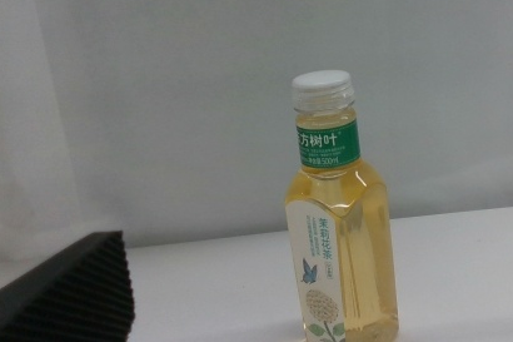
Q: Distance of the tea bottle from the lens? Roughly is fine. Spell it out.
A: thirty-five centimetres
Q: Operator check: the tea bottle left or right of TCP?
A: left
